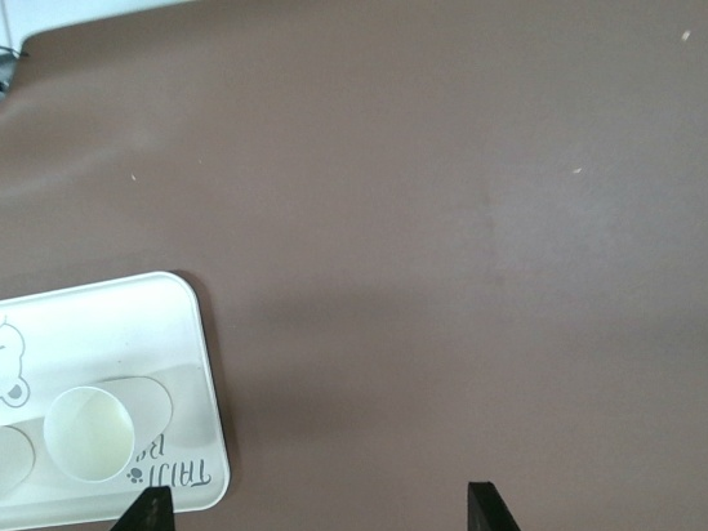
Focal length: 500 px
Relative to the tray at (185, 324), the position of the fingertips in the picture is lower.
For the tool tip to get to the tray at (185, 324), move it 13.8 centimeters to the left, 1.5 centimeters up and 28.8 centimeters forward.
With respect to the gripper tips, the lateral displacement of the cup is 21.0 centimeters to the left.
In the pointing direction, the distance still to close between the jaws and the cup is 24.7 centimeters.
